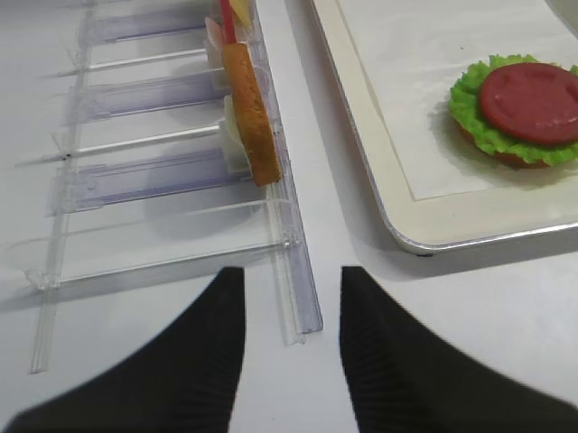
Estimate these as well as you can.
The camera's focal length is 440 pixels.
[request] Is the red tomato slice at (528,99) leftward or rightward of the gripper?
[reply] Confirmed: right.
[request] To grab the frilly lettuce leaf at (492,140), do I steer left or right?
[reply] For the frilly lettuce leaf at (492,140), it's right.
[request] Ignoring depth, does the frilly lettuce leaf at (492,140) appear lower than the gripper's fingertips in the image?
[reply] No.
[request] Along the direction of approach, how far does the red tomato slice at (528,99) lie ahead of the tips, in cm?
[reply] The red tomato slice at (528,99): 24 centimetres.
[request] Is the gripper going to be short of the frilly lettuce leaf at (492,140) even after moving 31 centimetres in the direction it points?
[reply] No.
